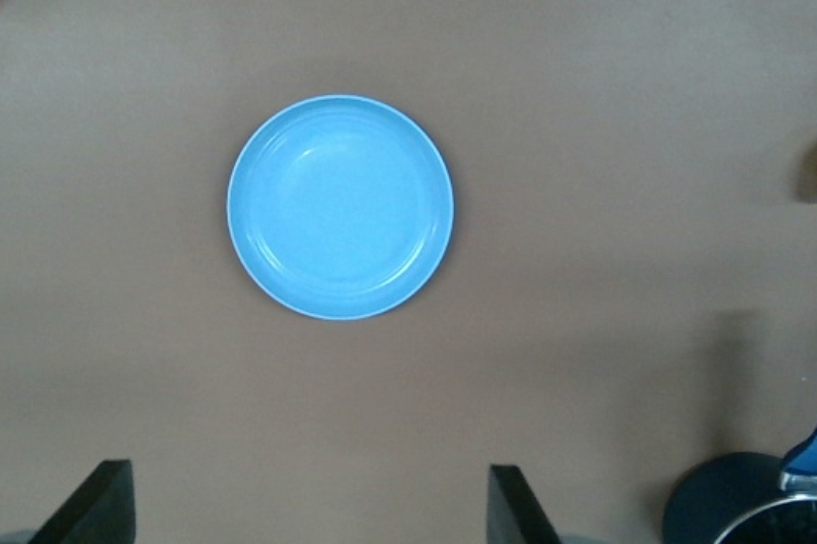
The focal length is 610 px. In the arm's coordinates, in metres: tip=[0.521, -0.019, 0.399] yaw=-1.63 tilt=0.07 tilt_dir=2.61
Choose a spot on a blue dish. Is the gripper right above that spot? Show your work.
Blue dish: pixel (340, 204)
Where the gripper would land: (354, 247)
Error right in the image: about -0.011 m
Error up in the image: about 0.039 m
Image right, in the arm's axes = (cos(yaw), sin(yaw)) = (cos(-1.63), sin(-1.63)) = (-0.059, -0.998)
Image up, in the arm's axes = (-sin(yaw), cos(yaw)) = (0.998, -0.059)
Move = error right * image right + error up * image up = -0.011 * (-0.059, -0.998) + 0.039 * (0.998, -0.059) = (0.040, 0.009) m
New position = tip + move = (0.521, -0.019) + (0.040, 0.009) = (0.561, -0.010) m
Length of the move = sqrt(0.040^2 + 0.009^2) = 0.041 m
Lined up (within 0.02 m)? 0.041 >= 0.02, so no
